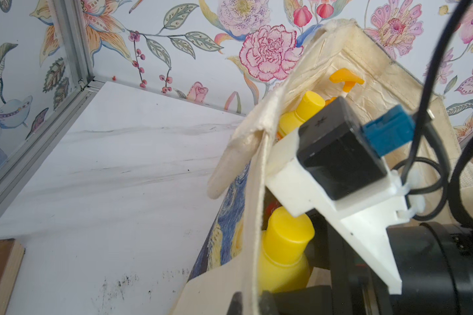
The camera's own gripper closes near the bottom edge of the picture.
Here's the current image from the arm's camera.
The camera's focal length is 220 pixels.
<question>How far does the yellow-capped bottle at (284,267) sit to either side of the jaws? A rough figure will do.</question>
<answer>Right 2 cm</answer>
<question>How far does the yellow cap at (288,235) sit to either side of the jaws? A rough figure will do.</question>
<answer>Right 2 cm</answer>
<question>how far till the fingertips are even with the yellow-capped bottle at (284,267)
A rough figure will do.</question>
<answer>4 cm</answer>
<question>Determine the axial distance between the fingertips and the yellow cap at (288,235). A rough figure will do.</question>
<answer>4 cm</answer>
